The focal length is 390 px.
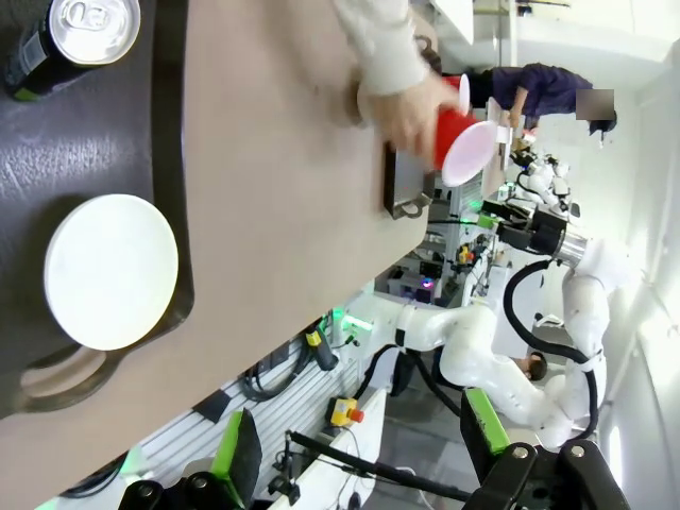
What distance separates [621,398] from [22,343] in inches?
216.51

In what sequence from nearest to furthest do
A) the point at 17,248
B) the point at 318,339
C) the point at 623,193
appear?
the point at 17,248
the point at 318,339
the point at 623,193

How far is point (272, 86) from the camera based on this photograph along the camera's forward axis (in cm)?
47.9

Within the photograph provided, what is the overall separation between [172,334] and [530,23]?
5.924 metres

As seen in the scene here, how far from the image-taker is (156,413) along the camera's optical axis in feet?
1.355

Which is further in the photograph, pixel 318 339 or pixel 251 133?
pixel 318 339

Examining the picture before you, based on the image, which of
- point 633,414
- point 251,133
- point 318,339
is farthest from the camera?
point 633,414

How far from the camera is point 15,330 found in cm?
23.0

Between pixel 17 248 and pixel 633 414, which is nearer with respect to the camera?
pixel 17 248

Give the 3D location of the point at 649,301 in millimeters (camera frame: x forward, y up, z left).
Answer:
(3652, -475, -3993)

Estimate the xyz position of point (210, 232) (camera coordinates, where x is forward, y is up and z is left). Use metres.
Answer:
(0.446, 0.037, 0.145)

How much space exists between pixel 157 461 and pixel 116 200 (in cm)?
60.5

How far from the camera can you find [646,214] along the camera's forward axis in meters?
3.986

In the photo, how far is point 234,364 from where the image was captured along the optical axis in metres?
0.550

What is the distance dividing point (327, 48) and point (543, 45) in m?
5.491

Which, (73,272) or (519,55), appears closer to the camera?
(73,272)

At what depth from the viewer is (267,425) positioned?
101.8 centimetres

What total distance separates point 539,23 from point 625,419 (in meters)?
5.327

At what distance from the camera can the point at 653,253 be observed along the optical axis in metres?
3.716

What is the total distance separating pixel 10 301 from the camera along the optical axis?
0.223 meters

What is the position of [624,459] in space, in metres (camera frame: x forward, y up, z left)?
(3.040, -2.222, -3.314)

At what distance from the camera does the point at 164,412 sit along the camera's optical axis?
0.424m

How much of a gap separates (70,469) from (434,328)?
125.0 cm
